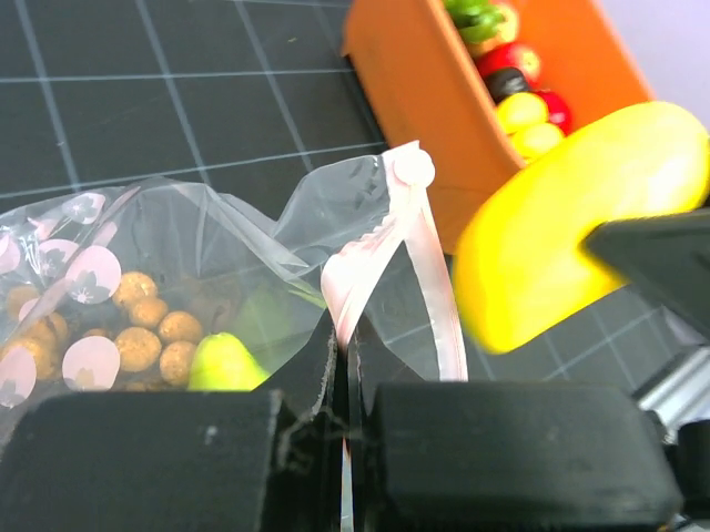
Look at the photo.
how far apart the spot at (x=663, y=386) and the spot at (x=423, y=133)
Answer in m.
Close to 0.470 m.
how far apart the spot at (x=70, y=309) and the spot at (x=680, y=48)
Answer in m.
Close to 0.776 m.
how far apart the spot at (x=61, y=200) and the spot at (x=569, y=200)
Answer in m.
Close to 0.365 m.
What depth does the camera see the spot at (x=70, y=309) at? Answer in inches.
Around 12.6 in.
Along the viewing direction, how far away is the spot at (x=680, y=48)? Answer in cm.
About 58.3 cm from the camera.
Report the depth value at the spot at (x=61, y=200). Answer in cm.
About 34.4 cm.
